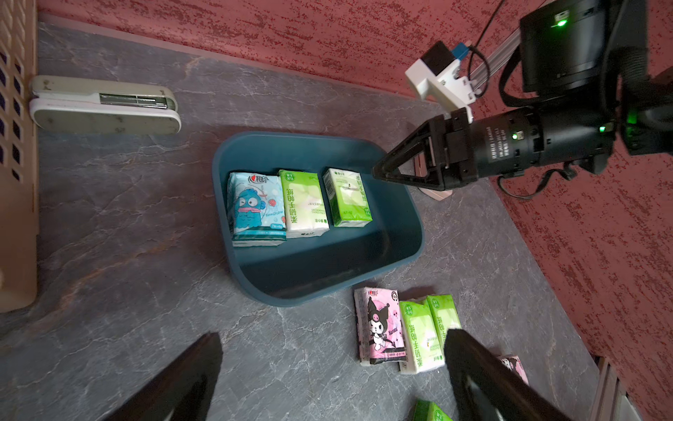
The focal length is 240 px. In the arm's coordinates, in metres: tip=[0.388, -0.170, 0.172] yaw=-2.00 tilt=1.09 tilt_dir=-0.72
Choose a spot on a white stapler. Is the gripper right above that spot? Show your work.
White stapler: at (101, 106)
Where the gripper would land: (247, 354)
Offset right in the image ≈ -0.168 m
Offset up in the image ≈ 0.178 m
Image right, in the arm's axes = (cos(yaw), sin(yaw)) = (cos(-2.00), sin(-2.00)) = (-0.416, -0.909)
Image up, in the arm's axes = (-sin(yaw), cos(yaw)) = (0.909, -0.416)
Move = offset right × image right + offset up × image up = -0.168 × (-0.416, -0.909) + 0.178 × (0.909, -0.416) = (0.232, 0.079) m
Goal = tip + move = (0.388, -0.170) + (0.232, 0.079) = (0.620, -0.091) m
Distance to move = √(0.232² + 0.079²) = 0.245 m
Lined up (within 0.02 m)? 0.245 ≥ 0.02, so no
